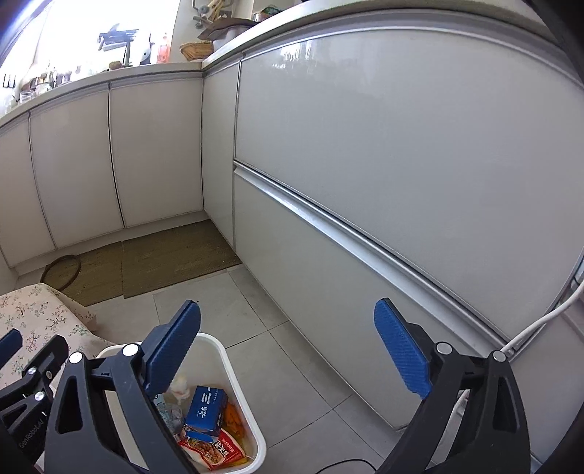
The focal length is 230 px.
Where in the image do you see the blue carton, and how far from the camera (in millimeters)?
[206, 408], 316 millimeters

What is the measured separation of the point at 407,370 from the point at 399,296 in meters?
0.220

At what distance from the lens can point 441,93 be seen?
152 millimetres

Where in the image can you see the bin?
(229, 379)

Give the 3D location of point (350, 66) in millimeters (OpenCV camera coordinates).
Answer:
(86, -235, 227)

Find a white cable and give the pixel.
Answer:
(540, 321)

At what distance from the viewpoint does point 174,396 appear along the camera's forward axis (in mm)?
325

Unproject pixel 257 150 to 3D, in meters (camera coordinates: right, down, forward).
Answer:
(-0.069, -0.208, 0.482)

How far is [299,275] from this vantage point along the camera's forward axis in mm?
457

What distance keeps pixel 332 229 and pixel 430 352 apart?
291 millimetres

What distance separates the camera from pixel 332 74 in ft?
0.841

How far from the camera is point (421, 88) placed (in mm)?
168

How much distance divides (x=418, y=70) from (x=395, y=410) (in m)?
0.519

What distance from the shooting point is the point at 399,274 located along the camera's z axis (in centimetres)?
26.3

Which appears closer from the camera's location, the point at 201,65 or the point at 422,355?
the point at 422,355

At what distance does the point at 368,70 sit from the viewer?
209mm

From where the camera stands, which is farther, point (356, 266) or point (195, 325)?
point (356, 266)

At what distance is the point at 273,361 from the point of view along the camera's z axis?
20.83 inches

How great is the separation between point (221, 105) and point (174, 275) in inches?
24.09

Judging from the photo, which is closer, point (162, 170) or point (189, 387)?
point (189, 387)
